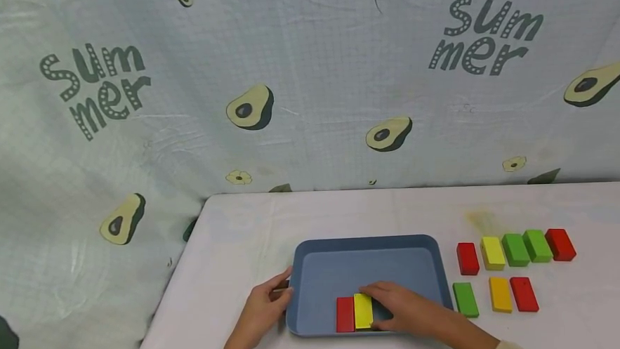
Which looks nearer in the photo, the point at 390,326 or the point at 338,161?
the point at 390,326

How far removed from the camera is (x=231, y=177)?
0.775 m

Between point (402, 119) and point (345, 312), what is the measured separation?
0.398 metres

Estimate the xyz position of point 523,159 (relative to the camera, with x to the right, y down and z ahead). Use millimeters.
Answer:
(462, -37, 682)

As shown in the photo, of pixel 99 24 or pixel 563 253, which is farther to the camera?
pixel 563 253

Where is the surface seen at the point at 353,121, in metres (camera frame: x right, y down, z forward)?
(0.084, -0.116, 0.646)

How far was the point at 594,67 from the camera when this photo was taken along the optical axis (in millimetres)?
515

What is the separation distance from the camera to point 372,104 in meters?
0.615

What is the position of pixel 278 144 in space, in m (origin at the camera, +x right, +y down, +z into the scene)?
(-0.063, -0.068, 0.687)

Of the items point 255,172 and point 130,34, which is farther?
point 255,172

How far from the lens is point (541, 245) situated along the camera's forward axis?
0.586 meters

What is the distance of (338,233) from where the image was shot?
0.692 metres

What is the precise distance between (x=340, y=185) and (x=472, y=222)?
0.985 ft

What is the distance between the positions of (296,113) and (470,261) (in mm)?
436

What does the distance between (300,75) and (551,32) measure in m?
0.403

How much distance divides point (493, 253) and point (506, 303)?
0.092 metres

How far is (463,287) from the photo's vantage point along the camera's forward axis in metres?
0.570

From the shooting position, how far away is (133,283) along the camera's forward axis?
0.573 meters

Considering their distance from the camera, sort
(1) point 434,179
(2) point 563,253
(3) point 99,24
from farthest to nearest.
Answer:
(1) point 434,179 > (2) point 563,253 > (3) point 99,24

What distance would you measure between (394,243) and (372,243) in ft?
0.144

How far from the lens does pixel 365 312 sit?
55.9 centimetres

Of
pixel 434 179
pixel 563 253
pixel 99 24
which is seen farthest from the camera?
pixel 434 179

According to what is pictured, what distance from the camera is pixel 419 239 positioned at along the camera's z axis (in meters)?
0.662
